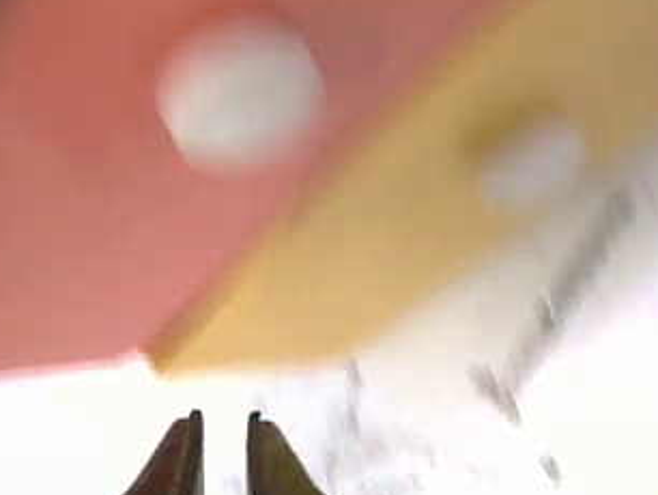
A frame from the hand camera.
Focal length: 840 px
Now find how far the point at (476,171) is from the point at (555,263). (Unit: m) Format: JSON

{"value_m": 0.051}

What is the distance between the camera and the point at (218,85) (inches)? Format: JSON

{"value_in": 4.2}

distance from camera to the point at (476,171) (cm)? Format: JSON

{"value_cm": 16.5}

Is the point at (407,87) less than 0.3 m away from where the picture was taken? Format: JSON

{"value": true}

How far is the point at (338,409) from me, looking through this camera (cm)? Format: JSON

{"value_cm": 25.2}

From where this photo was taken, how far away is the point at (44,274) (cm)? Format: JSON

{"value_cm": 13.6}

